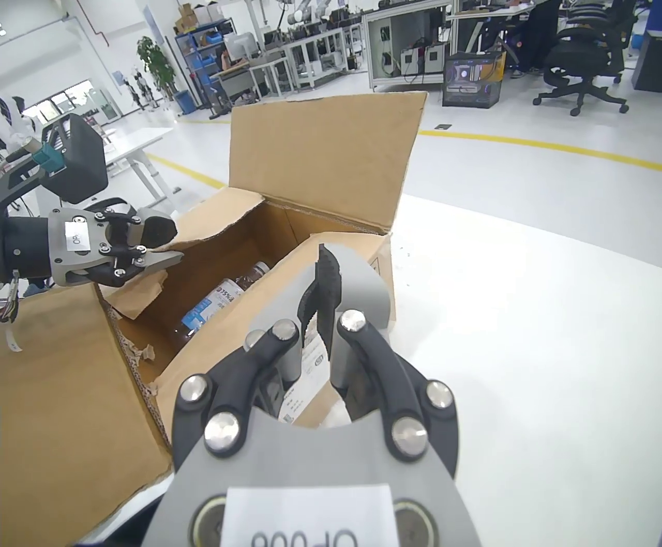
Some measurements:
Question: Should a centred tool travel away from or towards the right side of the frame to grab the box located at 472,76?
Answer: towards

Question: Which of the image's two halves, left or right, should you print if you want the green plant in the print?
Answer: left

